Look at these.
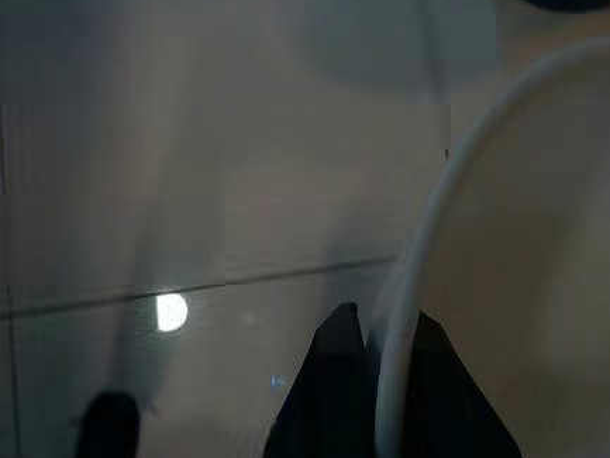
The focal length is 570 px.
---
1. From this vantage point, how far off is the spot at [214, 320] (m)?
about 0.669 m
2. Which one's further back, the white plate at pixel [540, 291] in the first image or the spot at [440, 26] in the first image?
the spot at [440, 26] in the first image
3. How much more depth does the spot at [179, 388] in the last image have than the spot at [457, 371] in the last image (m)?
about 0.578 m
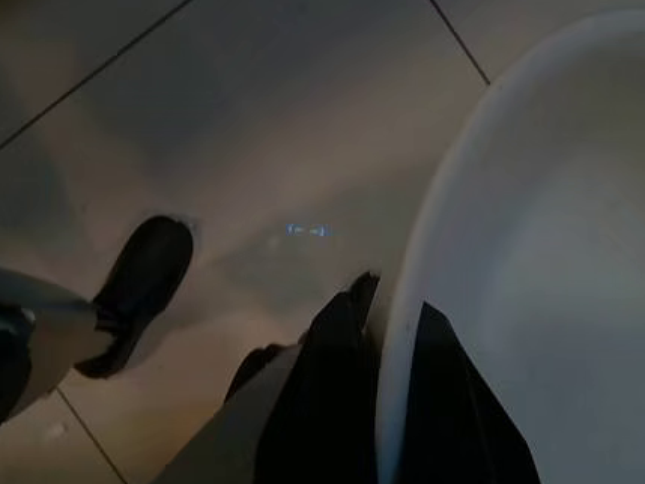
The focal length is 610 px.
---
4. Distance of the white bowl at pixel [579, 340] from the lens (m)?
about 0.136 m
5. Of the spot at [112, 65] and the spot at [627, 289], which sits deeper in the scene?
the spot at [112, 65]
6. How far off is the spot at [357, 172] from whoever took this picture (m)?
about 0.649 m
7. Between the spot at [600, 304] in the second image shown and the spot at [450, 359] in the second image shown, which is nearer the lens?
the spot at [450, 359] in the second image shown
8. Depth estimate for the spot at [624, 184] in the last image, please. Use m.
about 0.136 m
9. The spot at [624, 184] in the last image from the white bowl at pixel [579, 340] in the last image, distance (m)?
about 0.036 m
